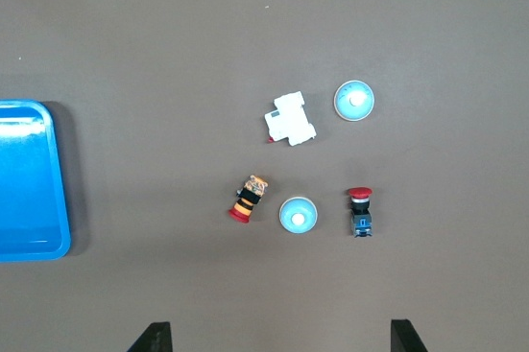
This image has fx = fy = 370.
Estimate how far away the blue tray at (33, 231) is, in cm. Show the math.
Actual size ≈ 26.1 cm
Edges: (33, 101), (33, 259)
Size in the image = 259 - 101 = 158 px
Depth = focal length · actual size / size in the image = 370 · 26.1 / 158 = 61.1 cm
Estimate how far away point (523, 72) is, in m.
0.603
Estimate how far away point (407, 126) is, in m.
0.618
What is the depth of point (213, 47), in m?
0.593
